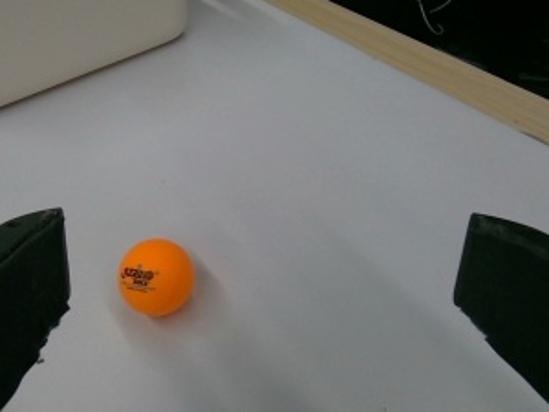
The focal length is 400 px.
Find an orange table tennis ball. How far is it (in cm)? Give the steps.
Pixel: (154, 268)
Edge pixels: (129, 251), (182, 304)
Apparent span = √((182 − 129)² + (304 − 251)²) = 75 px
Real span ≈ 3.8 cm
Distance = focal length × real span / apparent span = 400 × 3.8 / 75 = 20.3 cm
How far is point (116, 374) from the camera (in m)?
0.201
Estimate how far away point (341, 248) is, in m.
0.245
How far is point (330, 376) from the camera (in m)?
0.198
